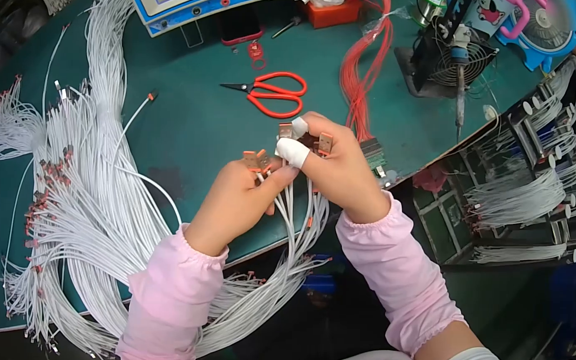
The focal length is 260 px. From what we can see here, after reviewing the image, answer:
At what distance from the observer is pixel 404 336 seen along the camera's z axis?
25.1cm

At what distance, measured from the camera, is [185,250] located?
8.34 inches

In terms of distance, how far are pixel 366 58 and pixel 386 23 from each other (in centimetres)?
6.9

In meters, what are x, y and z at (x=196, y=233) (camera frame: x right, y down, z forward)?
(-0.083, 0.049, 0.218)

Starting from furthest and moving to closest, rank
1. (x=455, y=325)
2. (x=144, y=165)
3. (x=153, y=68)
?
1. (x=153, y=68)
2. (x=144, y=165)
3. (x=455, y=325)

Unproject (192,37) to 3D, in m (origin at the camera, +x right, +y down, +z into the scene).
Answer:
(-0.169, -0.258, 0.385)

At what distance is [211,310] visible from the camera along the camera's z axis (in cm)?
32.8

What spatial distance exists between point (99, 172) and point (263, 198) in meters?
0.263

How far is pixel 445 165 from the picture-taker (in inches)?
46.27

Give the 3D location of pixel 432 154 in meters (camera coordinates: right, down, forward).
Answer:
(0.221, -0.037, 0.344)

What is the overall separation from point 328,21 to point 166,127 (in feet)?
1.100

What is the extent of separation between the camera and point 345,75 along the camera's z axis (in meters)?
0.362

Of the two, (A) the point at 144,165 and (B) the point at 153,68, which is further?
(B) the point at 153,68

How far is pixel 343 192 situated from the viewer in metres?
0.226

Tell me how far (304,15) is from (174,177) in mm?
361

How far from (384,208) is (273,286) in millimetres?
212

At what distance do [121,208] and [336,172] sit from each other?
0.919 ft

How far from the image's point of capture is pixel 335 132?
0.750 ft

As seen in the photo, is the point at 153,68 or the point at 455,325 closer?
the point at 455,325

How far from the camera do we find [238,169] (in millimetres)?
234

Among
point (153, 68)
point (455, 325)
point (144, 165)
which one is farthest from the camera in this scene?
point (153, 68)

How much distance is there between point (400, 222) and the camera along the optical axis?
0.244 meters
